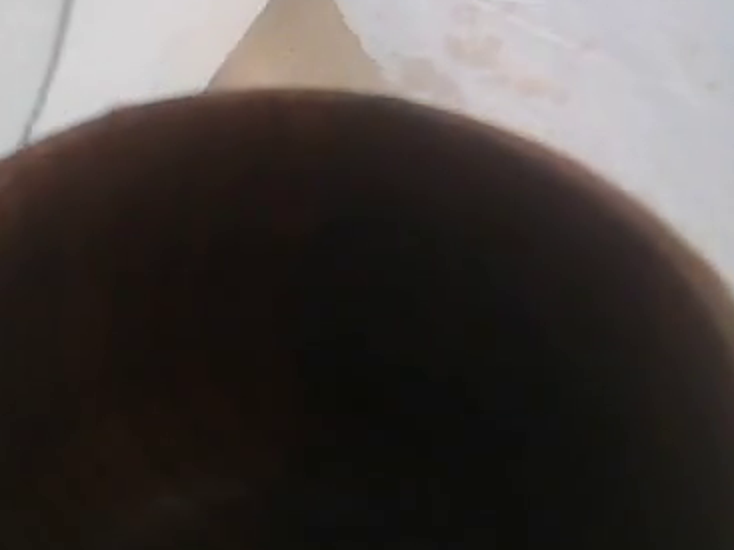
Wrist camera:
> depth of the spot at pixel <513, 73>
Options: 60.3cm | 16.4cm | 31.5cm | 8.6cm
60.3cm
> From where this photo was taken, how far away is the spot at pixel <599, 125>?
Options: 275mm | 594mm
594mm
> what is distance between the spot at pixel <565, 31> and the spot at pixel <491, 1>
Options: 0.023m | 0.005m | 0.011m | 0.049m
0.049m
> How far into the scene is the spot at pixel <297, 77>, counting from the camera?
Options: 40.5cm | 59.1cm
59.1cm
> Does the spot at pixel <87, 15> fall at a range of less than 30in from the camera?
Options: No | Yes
Yes
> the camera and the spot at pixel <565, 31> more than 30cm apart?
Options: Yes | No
Yes
